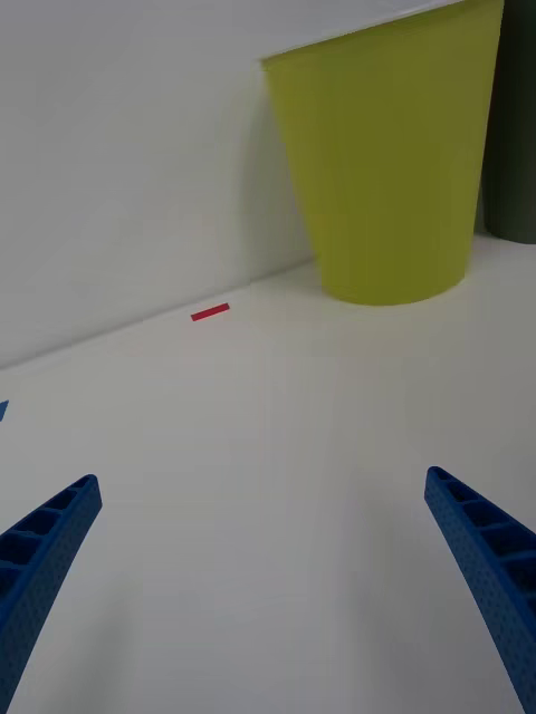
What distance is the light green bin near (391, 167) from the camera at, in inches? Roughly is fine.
Approx. 14 inches
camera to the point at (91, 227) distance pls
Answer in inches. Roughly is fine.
Approx. 19 inches
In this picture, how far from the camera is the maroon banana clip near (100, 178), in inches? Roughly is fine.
Maroon banana clip not visible
